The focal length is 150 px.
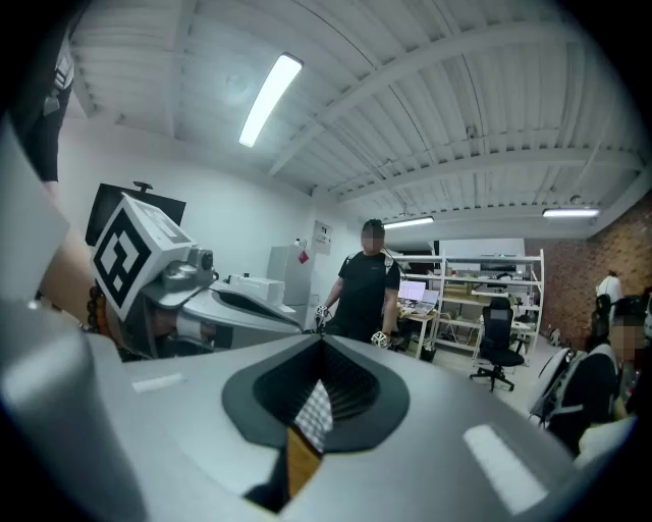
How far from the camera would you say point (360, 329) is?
4.196 ft

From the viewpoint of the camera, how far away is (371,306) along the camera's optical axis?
1.28 metres

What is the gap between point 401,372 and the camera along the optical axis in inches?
2.42

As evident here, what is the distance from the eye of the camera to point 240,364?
62 mm

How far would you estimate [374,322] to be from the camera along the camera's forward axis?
4.138 feet

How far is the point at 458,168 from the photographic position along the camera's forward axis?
2191 mm

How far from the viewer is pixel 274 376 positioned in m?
0.07

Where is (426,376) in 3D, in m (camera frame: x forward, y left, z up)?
(0.055, -0.050, -0.061)

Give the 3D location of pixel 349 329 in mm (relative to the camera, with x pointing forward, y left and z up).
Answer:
(1327, -218, -711)

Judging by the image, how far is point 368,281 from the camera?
1.35 meters

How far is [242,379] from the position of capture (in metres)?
0.05
